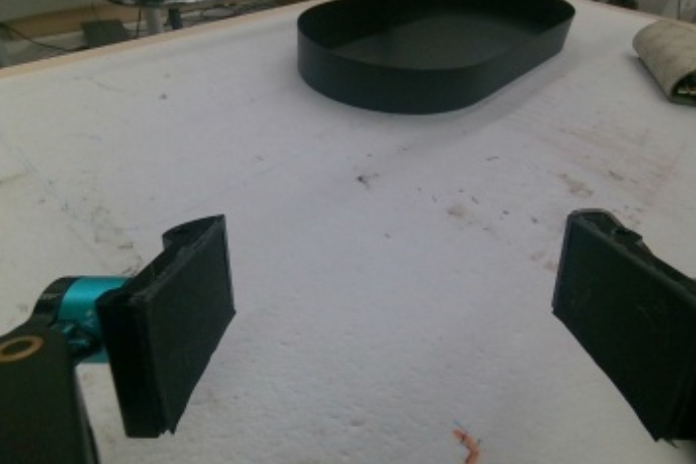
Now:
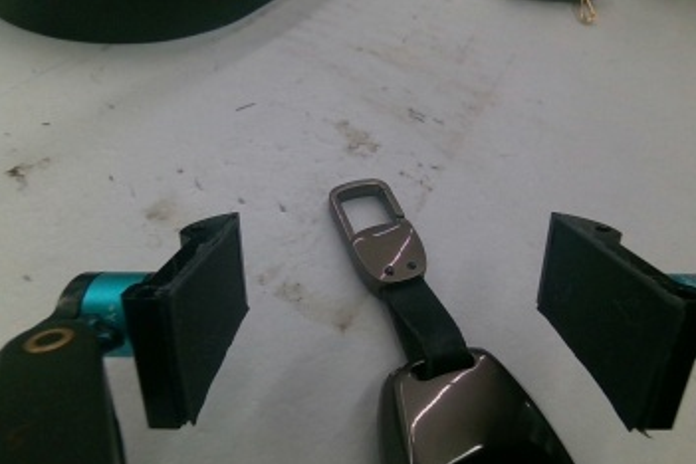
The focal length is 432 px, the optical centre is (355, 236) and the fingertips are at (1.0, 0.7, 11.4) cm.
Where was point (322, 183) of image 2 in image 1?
[558, 209]
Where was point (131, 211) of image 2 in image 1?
[437, 209]
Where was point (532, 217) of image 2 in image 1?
out of view
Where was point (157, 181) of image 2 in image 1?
[448, 194]
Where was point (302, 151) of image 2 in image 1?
[539, 189]
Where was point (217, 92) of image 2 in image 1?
[470, 147]
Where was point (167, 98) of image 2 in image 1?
[439, 148]
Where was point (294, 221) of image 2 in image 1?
[545, 228]
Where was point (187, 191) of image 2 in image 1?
[469, 202]
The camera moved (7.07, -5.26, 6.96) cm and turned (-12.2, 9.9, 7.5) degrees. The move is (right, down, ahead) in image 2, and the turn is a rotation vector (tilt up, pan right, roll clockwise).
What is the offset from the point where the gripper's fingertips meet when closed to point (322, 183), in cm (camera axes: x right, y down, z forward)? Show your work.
Match in image 1: (558, 209)
Lens distortion: small
With the camera's turn undone = (558, 209) rotated by (12.2, -9.9, -7.5) degrees = (468, 97)
Shift in x = 468 - 322 = 146 px
Pixels from centre = 468 - 355 = 113 px
Depth = (focal length * move right - pixels from centre * move ahead) / shift = (432 * 7.07 - 113 * 6.96) / 146 = (3054.24 - 786.48) / 146 = 2267.76 / 146 = 15.5 cm
Right of the camera = (x - centre x) * depth / focal length = (322 - 355) * 15.5 / 432 = -1.2 cm
Down from the camera = (y - centre y) * depth / focal length = (183 - 236) * 15.5 / 432 = -1.9 cm
Offset = (right, down, depth) - fingertips = (-1.2, -1.9, 15.5) - (1.0, 0.7, 11.4) = (-2.2, -2.6, 4.1) cm
Between the fingers? no
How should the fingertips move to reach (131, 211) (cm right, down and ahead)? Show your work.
Match in image 1: (437, 209)
Lens distortion: small
With the camera's turn undone = (437, 209) rotated by (12.2, -9.9, -7.5) degrees = (353, 109)
Shift in x = 353 - 131 = 222 px
Pixels from centre = 353 - 355 = -2 px
Depth = (focal length * move right - pixels from centre * move ahead) / shift = (432 * 7.07 - (-2) * 6.96) / 222 = (3054.24 - (-13.92)) / 222 = 3068.16 / 222 = 13.8 cm
Right of the camera = (x - centre x) * depth / focal length = (131 - 355) * 13.8 / 432 = -7.2 cm
Down from the camera = (y - centre y) * depth / focal length = (211 - 236) * 13.8 / 432 = -0.8 cm
Offset = (right, down, depth) - fingertips = (-7.2, -0.8, 13.8) - (1.0, 0.7, 11.4) = (-8.2, -1.5, 2.4) cm
Between the fingers? no
